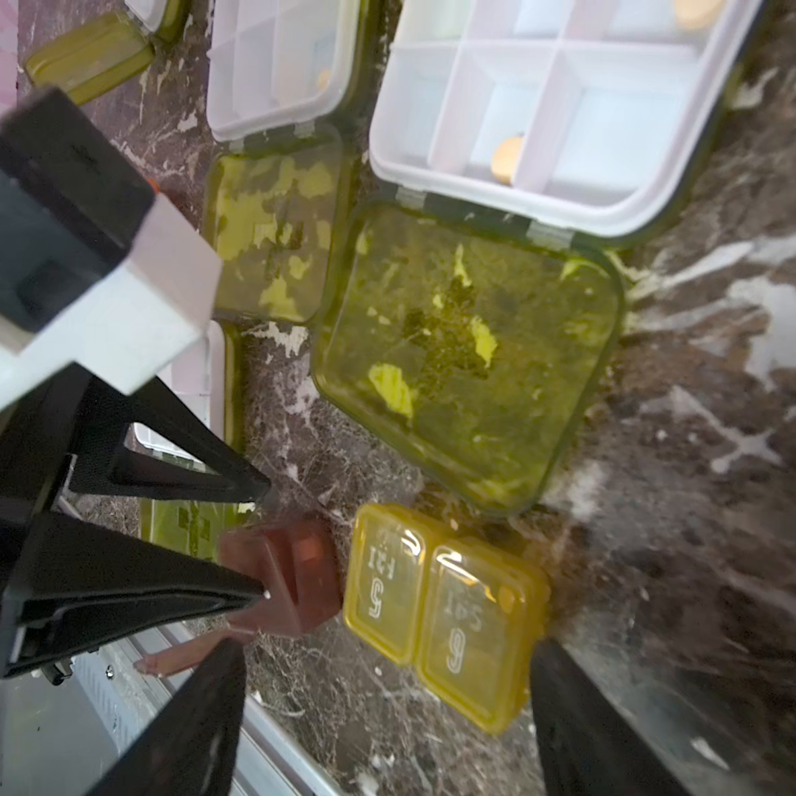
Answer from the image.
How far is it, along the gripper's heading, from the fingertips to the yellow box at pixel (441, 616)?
2.4 centimetres
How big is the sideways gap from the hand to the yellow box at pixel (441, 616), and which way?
1.5 centimetres to the right
